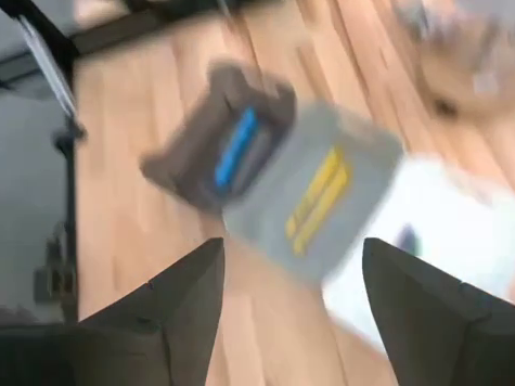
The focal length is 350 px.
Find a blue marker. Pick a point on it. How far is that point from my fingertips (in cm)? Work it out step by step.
Where the fingertips would meet: pixel (297, 253), depth: about 10.9 cm
Blue marker: pixel (246, 130), depth: about 52.2 cm
Forward = object depth - fingertip depth = 52.2 - 10.9 = 41.3 cm
Right of the fingertips: about -3.6 cm
Down from the fingertips: about -11.1 cm
Straight-line distance = sqrt(forward^2 + right^2 + down^2) = sqrt(41.3^2 + (-3.6)^2 + (-11.1)^2) = 42.9 cm
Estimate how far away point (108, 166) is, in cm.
56.4
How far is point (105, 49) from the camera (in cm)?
66.1
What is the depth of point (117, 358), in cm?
4.0
